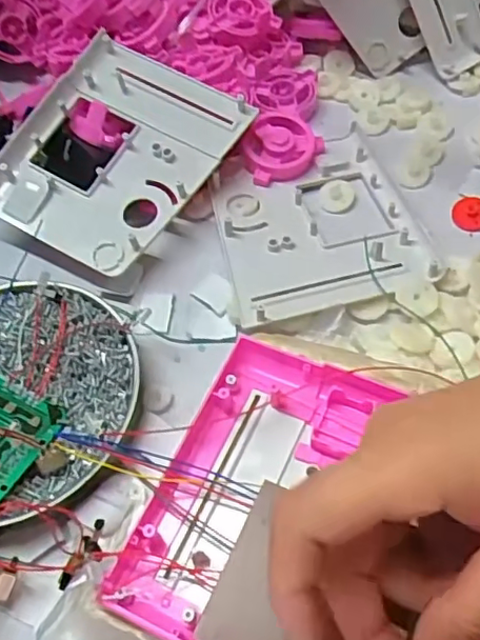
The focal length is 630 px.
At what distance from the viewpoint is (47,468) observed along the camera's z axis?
31.0 cm

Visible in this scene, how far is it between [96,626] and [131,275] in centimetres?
20.0

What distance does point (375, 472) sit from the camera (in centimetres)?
18.5

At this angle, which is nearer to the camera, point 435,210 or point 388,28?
point 435,210

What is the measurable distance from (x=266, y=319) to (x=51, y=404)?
121mm

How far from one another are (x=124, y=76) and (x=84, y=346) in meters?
0.19

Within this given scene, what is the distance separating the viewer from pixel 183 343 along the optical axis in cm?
36.0

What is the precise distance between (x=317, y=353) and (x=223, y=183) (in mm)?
163

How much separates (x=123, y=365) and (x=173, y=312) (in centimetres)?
5.1

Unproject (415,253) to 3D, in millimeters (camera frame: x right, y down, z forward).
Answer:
(102, -39, 366)

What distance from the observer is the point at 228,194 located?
413 mm

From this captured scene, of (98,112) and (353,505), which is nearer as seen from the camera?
(353,505)

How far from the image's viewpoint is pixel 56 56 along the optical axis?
470 millimetres

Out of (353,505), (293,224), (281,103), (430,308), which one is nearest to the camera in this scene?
(353,505)

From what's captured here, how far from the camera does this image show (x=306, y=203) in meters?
0.41

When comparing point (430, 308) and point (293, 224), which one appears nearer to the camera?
point (430, 308)

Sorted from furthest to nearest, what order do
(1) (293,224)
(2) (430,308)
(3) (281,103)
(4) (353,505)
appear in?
(3) (281,103), (1) (293,224), (2) (430,308), (4) (353,505)

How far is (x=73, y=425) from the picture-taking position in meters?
0.32

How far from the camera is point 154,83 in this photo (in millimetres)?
409

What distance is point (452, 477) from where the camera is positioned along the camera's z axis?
181 mm

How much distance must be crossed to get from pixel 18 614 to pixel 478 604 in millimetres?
203

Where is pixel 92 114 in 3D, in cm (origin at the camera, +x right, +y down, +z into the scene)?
(-9.7, -13.4, 41.3)

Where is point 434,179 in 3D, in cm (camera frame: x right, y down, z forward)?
(12.7, -9.2, 41.0)
